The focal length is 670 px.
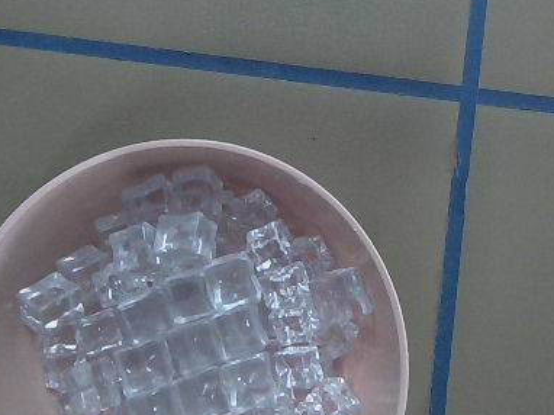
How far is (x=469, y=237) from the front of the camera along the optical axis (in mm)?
401

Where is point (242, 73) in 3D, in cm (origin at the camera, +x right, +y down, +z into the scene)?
(-2.1, -8.1, 40.3)

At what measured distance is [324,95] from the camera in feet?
1.32

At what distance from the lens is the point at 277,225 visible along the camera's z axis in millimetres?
348

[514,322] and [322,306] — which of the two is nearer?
[322,306]

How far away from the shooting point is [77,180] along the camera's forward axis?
0.31 metres

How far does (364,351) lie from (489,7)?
0.731 feet

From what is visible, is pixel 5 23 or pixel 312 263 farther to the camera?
pixel 5 23

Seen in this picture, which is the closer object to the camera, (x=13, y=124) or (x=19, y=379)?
(x=19, y=379)

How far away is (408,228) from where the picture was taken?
40.1 cm

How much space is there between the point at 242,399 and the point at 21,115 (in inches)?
8.35

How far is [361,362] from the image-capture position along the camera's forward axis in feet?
1.14

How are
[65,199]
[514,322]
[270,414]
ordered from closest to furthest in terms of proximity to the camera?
[65,199], [270,414], [514,322]

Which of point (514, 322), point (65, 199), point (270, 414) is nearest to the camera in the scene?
point (65, 199)

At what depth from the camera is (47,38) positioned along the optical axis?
402 millimetres

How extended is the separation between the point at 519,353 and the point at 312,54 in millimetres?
217

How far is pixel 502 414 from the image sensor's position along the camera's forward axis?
15.68 inches

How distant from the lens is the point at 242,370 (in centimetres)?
34.1

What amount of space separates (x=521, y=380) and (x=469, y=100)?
16.9 cm

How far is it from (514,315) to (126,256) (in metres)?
0.23

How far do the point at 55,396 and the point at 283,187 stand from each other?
16.2 cm

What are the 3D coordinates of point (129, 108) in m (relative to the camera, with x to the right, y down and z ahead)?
(-0.088, -0.060, 0.402)

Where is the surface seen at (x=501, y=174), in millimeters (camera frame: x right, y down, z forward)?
(135, -20, 402)
